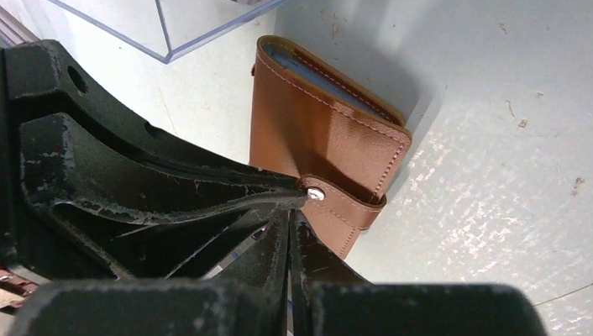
In camera coordinates, the metal snap at (315,192) has a depth of seventeen centimetres.
From where the picture was taken, pixel (131,154) is about eleven centimetres away.
The depth of pixel (362,250) is twenty-two centimetres.
The distance between the lens and pixel (378,209) is sixteen centimetres.
Along the camera's viewing axis, pixel (26,153) is seven centimetres out.
Looking through the camera, pixel (81,125) is about nine centimetres away.
The distance between the lens and pixel (94,156) is eight centimetres.
